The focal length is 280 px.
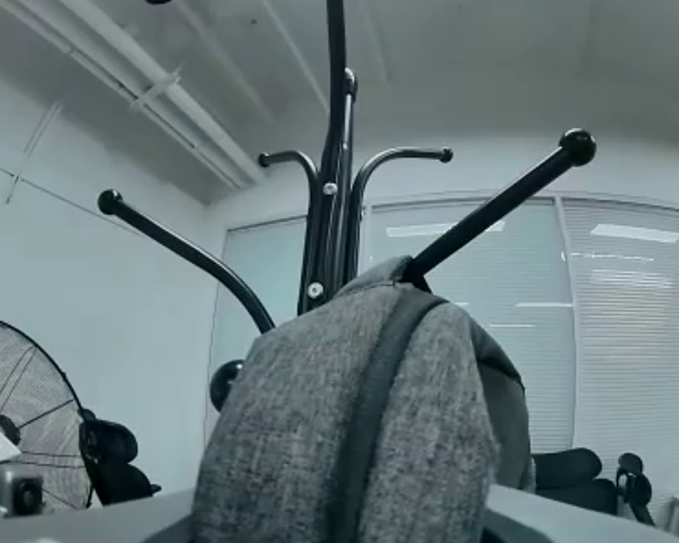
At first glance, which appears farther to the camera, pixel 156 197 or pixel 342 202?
pixel 156 197

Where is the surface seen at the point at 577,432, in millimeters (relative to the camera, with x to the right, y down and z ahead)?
(1082, 658, 860)

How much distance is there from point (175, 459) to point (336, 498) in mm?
1951

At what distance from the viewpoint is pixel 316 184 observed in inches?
10.21

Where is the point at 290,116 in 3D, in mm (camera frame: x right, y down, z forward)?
(-378, -1233, 2139)

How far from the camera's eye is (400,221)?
1550mm

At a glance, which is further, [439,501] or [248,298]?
[248,298]

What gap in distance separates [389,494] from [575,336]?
1475 mm

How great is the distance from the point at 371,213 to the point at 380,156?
4.438 feet

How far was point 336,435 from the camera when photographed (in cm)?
6.2

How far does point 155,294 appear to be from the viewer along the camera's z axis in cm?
154.2

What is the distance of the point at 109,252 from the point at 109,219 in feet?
0.643

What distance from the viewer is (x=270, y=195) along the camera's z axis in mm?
1930

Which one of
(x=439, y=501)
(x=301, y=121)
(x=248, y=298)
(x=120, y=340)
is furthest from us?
(x=301, y=121)

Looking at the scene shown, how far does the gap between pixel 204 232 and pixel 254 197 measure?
1.567ft

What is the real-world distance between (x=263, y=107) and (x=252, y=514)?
7.829ft

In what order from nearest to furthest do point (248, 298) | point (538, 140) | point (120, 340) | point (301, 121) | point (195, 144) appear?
point (248, 298), point (120, 340), point (538, 140), point (195, 144), point (301, 121)

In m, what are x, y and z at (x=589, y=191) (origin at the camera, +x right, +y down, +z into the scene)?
(1.345, -0.514, 1.228)

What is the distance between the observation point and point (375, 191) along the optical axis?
1.659 meters

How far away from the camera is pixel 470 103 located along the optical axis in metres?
1.652

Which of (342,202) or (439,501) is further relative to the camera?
(342,202)

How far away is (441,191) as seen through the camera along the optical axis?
59.69 inches

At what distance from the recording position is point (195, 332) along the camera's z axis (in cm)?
173.1
